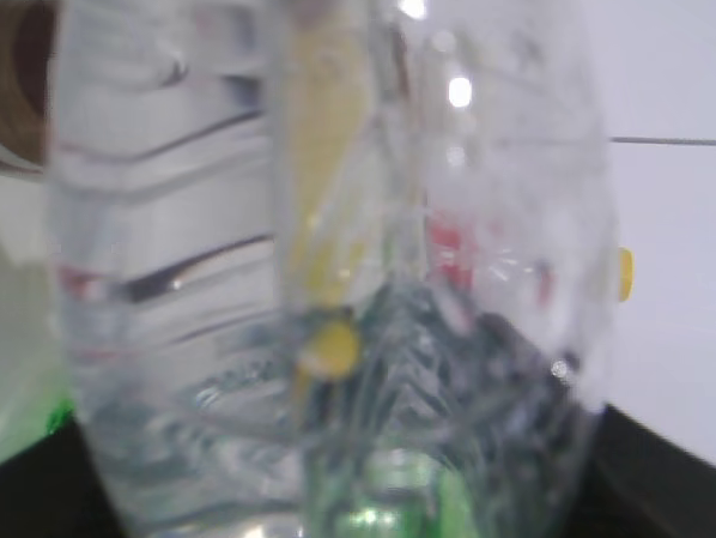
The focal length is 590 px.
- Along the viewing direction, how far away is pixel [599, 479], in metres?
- That's 0.069 m.
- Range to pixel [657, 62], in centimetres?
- Its depth is about 34.0 cm.
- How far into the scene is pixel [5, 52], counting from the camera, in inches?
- Maybe 6.0 in.
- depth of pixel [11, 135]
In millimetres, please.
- Roughly 155 mm.
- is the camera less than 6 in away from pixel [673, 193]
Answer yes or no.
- no
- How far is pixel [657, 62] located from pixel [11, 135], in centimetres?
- I'd say 33.5 cm.
